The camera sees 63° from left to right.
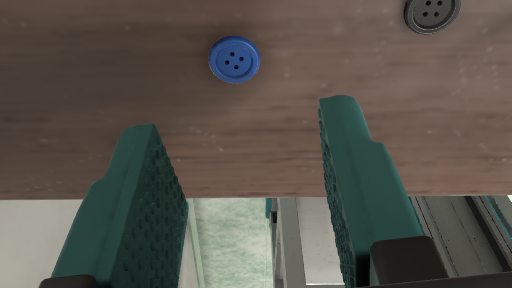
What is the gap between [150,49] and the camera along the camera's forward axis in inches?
6.79

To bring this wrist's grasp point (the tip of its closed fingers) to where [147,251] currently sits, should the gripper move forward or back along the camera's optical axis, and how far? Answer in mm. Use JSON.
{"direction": "back", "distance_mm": 30}

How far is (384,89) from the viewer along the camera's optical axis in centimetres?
18.7

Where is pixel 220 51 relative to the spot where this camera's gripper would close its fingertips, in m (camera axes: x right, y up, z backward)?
(-0.012, 0.042, -0.040)

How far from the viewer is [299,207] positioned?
3.277ft

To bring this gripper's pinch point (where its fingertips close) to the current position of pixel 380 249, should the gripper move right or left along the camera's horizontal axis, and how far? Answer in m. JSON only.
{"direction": "right", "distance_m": 0.025}

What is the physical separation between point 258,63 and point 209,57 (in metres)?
0.020

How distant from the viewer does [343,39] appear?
0.171 meters

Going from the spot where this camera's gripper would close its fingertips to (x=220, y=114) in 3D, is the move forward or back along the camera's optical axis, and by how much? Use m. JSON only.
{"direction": "forward", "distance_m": 0.063}

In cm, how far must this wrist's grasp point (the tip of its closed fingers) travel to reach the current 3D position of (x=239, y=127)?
6.9

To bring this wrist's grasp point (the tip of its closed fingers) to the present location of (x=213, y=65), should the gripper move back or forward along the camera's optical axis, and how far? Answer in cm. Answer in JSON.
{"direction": "forward", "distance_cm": 4.2}

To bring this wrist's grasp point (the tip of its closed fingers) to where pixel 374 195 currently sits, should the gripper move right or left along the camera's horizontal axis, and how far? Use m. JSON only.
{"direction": "right", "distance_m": 0.027}

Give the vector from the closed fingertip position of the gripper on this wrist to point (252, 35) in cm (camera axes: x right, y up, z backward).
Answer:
(0.1, 4.8, -3.8)

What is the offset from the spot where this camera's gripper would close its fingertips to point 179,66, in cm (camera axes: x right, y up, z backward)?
(-3.0, 3.7, -4.7)

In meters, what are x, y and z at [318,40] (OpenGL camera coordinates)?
(0.026, 0.042, -0.171)

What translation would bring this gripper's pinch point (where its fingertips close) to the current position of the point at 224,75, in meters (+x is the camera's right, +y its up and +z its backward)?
(-0.011, 0.033, -0.046)

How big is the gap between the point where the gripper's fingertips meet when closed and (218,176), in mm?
91

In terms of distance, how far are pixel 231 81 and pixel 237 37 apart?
2.0cm

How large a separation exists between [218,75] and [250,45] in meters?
0.019

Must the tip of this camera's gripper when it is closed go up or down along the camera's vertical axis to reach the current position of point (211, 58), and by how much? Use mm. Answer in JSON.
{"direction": "up", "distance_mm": 40}
